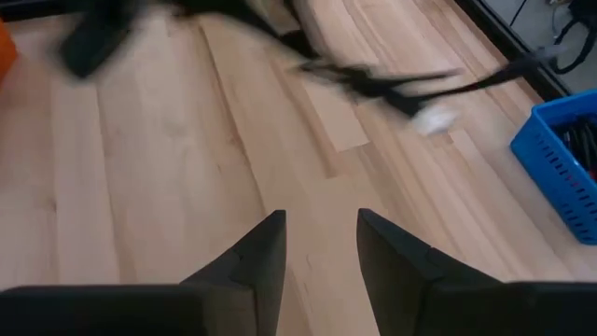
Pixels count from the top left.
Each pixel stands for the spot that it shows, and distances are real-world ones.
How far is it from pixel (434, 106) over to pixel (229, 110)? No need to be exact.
Straight line: 25 centimetres.
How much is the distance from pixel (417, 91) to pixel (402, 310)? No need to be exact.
Close to 36 centimetres.
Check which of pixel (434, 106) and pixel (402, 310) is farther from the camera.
It would be pixel (434, 106).
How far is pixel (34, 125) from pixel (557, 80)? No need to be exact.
My estimate is 62 centimetres.
